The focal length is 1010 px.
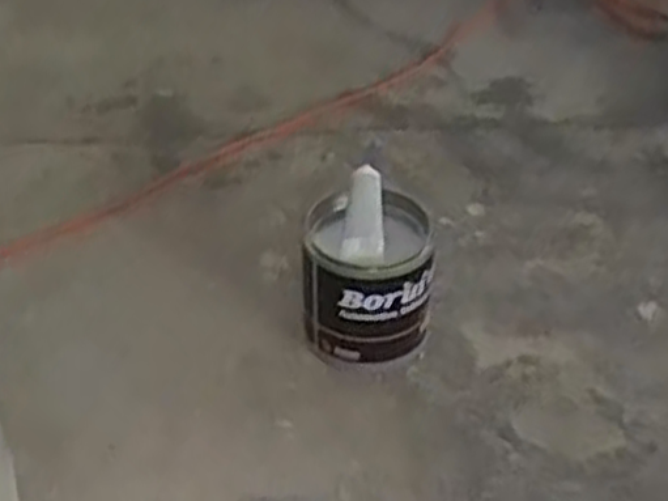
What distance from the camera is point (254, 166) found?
1541 millimetres

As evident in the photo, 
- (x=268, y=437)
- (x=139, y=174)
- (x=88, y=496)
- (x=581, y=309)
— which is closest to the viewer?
(x=88, y=496)

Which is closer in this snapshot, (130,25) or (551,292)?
(551,292)

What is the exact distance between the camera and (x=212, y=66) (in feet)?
5.355

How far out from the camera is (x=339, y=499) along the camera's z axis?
40.66 inches

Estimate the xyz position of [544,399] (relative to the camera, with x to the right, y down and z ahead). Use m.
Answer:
(0.234, 0.166, 1.125)

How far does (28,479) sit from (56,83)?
2.934 ft

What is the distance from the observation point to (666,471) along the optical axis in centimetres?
104.6

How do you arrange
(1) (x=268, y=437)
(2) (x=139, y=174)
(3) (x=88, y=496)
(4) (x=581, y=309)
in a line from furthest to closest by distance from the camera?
(2) (x=139, y=174), (4) (x=581, y=309), (1) (x=268, y=437), (3) (x=88, y=496)

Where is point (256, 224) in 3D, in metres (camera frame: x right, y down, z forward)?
(-0.107, -0.036, 1.409)

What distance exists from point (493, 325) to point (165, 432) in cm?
42.1

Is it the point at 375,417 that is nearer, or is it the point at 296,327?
the point at 375,417

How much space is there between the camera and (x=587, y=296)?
4.065 feet

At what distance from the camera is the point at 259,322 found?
119.6 centimetres

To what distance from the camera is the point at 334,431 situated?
1.090 m

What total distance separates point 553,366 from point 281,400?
1.032 feet

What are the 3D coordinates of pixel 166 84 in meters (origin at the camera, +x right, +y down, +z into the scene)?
(-0.282, -0.280, 1.711)

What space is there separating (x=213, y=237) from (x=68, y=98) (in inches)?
17.27

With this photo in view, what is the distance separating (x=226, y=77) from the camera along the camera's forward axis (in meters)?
1.634

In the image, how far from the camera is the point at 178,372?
3.705ft

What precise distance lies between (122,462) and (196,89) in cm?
80.2

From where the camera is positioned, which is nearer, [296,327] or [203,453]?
[203,453]

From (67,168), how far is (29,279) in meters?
0.293
